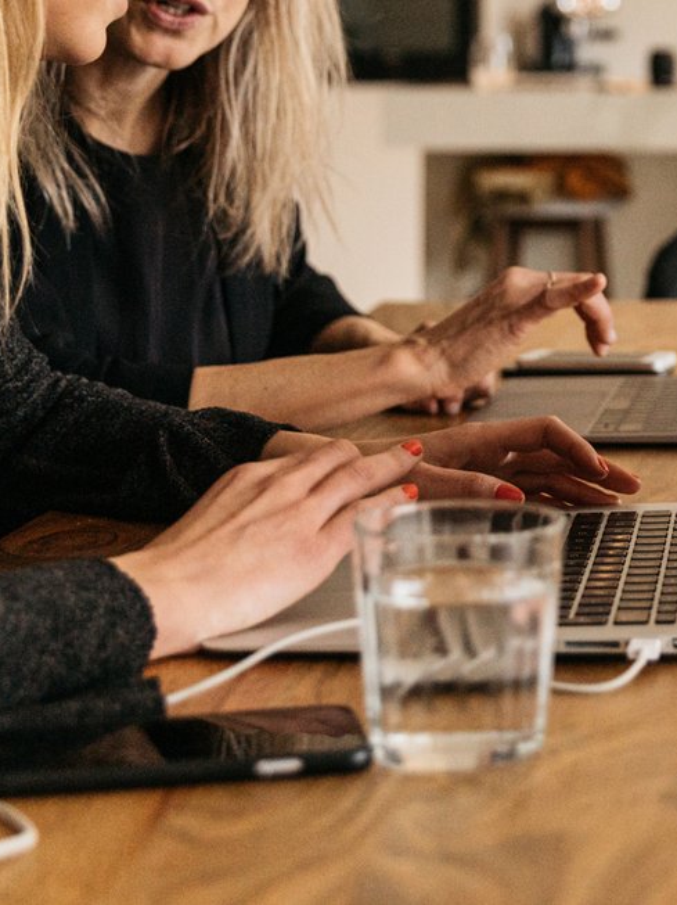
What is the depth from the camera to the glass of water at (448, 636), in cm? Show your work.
Edges: (461, 501), (460, 771)
Actual size across the view ~ 10.5 cm
Size in the image = sqrt((461 - 460)**2 + (771 - 501)**2) = 270 px
Focal length ~ 1720 px
Distance from the camera = focal length * actual size / size in the image = 1720 * 10.5 / 270 = 66.9 cm
